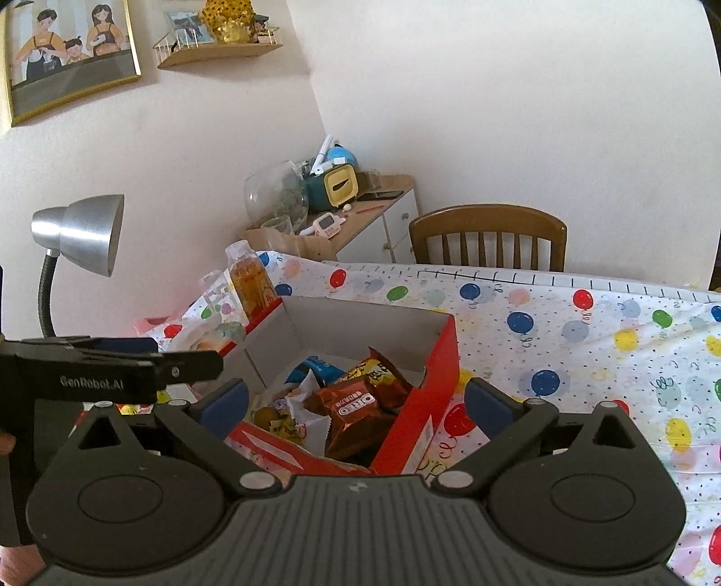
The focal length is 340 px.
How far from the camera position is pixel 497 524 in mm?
42

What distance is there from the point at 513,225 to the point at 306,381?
68.9 centimetres

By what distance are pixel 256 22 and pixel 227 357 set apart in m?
1.039

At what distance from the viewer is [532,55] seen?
2.448ft

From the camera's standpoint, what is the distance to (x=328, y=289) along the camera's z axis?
0.714 metres

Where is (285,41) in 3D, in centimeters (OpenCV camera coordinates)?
(-27.6, -101.2, 100.9)

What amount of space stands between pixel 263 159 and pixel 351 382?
36.63 inches

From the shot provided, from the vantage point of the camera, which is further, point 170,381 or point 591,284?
point 591,284

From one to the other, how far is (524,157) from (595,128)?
0.286m

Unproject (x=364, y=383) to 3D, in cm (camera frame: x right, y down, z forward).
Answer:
(0.8, 8.3, 33.7)

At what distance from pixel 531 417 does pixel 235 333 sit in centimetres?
52.0

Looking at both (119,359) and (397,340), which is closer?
(119,359)

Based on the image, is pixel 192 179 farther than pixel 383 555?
Yes

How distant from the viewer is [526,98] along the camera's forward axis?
2.790 feet

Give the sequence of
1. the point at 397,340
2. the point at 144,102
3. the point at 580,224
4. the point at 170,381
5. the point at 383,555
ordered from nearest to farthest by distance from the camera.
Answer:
the point at 383,555
the point at 170,381
the point at 397,340
the point at 144,102
the point at 580,224

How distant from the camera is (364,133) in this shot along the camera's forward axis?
1210 millimetres

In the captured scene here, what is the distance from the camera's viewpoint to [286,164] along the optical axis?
3.201ft

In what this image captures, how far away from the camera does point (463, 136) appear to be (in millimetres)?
1038

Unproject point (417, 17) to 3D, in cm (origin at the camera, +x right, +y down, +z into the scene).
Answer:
(20.7, -97.3, 84.0)

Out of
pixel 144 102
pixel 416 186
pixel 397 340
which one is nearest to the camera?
pixel 397 340

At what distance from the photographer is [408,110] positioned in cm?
107.8

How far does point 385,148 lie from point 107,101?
98.6 centimetres

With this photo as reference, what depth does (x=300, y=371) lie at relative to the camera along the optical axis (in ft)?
1.478
